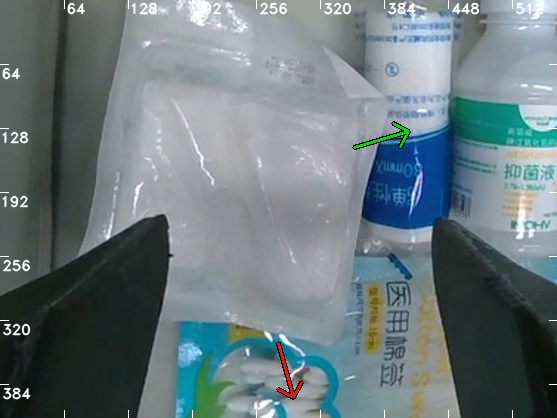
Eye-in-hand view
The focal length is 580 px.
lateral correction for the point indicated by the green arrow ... Right
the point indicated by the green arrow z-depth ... 19 centimetres
